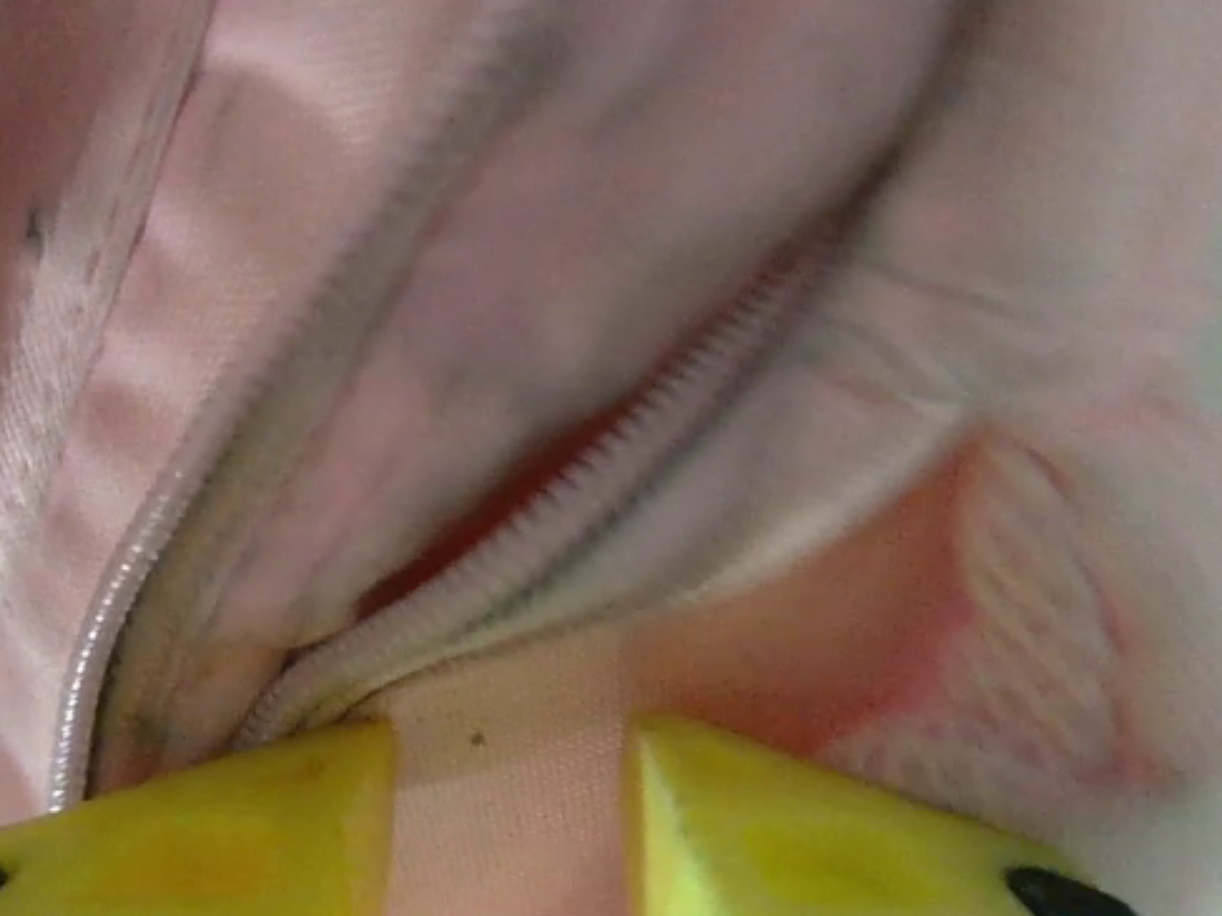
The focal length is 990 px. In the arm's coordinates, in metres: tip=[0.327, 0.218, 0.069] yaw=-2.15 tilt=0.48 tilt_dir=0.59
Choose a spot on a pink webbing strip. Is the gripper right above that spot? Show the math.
Pink webbing strip: pixel (510, 774)
Spot straight below the gripper: (505, 762)
Offset right in the image ≈ 0.001 m
Offset up in the image ≈ 0.000 m
Image right, in the arm's axes = (cos(yaw), sin(yaw)) = (cos(-2.15), sin(-2.15)) = (-0.547, -0.837)
Image up, in the arm's axes = (-sin(yaw), cos(yaw)) = (0.837, -0.547)
Move = offset right × image right + offset up × image up = 0.001 × (-0.547, -0.837) + 0.000 × (0.837, -0.547) = (-0.001, -0.001) m
Goal = tip + move = (0.327, 0.218) + (-0.001, -0.001) = (0.326, 0.217) m
Distance to move = √((-0.001)² + (-0.001)²) = 0.001 m
Lined up (within 0.02 m)? 0.001 < 0.02, so yes
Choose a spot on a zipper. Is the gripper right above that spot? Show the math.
Zipper: pixel (450, 563)
Spot straight below the gripper: (505, 762)
Offset right in the image ≈ -0.003 m
Offset up in the image ≈ 0.022 m
Image right, in the arm's axes = (cos(yaw), sin(yaw)) = (cos(-2.15), sin(-2.15)) = (-0.547, -0.837)
Image up, in the arm's axes = (-sin(yaw), cos(yaw)) = (0.837, -0.547)
Move = offset right × image right + offset up × image up = -0.003 × (-0.547, -0.837) + 0.022 × (0.837, -0.547) = (0.020, -0.010) m
Goal = tip + move = (0.327, 0.218) + (0.020, -0.010) = (0.347, 0.208) m
Distance to move = √(0.020² + (-0.010)²) = 0.022 m
Lined up (within 0.02 m)? 0.022 ≥ 0.02, so no
